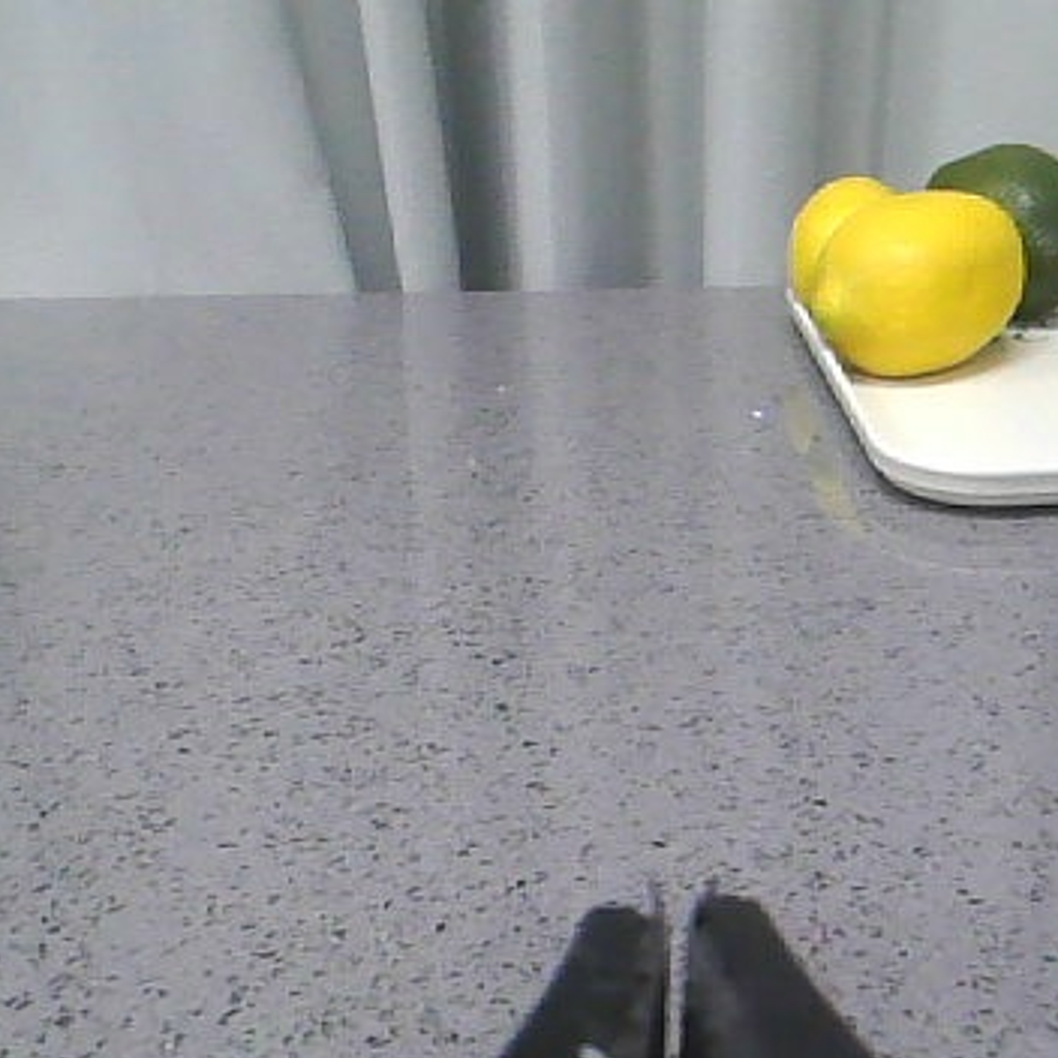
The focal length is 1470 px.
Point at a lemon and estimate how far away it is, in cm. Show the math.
Location: (921, 272)
Edges: (816, 282), (1023, 282)
Size in the image = 1023 - 816 = 207 px
Physical size ≈ 7.5 cm
Distance = focal length * physical size / size in the image = 1470 * 7.5 / 207 = 53.3 cm
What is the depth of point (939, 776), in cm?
28.3
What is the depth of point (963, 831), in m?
0.265
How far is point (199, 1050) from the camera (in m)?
0.221
